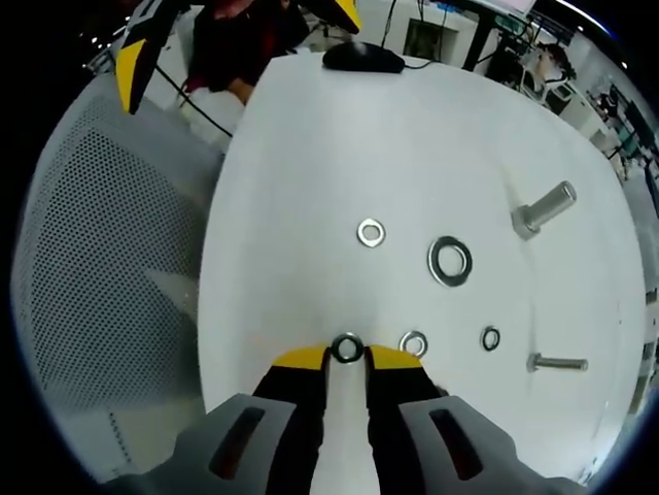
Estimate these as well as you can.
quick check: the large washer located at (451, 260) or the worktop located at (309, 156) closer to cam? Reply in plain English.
The large washer.

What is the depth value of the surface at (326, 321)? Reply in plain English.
Estimated at 0.127 m.

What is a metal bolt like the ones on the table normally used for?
It is used to fasten parts together, often with a nut.

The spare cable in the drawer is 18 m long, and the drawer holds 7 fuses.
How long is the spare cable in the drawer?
18 m

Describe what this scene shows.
A gripper with yellow and black fingertips is at a small metal ring over a white table. Other metal hardware is spread out on the table, and a perforated grey panel is on the left. A cluttered indoor workspace is visible in the background.

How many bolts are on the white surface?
Two bolts

